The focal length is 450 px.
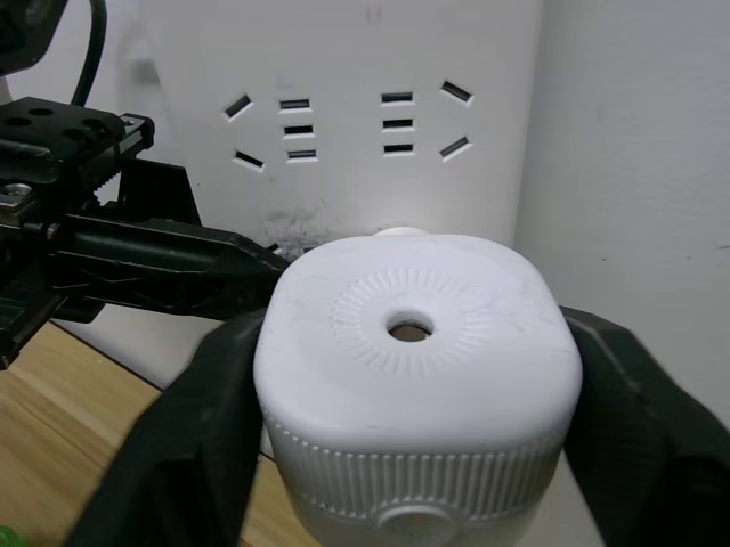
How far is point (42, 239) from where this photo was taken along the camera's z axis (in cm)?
11.0

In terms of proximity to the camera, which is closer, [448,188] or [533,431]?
[533,431]

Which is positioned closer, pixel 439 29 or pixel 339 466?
pixel 339 466

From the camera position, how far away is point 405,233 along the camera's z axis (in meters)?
0.121

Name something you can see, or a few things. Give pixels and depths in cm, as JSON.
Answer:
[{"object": "mosquito repellent heater", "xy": [415, 364], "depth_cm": 7.3}]

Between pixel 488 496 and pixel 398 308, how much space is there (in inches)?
1.36

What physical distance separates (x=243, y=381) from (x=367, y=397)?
0.82 inches

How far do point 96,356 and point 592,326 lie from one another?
0.400 m

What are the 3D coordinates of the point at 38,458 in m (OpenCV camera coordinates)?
(-0.233, 0.128, 0.317)

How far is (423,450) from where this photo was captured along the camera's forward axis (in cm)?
6.4

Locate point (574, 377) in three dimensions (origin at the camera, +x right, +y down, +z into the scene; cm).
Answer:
(3.3, 1.6, 7.2)

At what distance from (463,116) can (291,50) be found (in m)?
0.041

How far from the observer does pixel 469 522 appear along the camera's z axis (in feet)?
0.230

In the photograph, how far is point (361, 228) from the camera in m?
0.120

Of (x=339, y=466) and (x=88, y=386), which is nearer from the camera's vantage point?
(x=339, y=466)

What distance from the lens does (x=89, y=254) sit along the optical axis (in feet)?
0.373

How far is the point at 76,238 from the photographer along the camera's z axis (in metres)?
0.117

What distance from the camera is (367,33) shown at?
3.68 inches
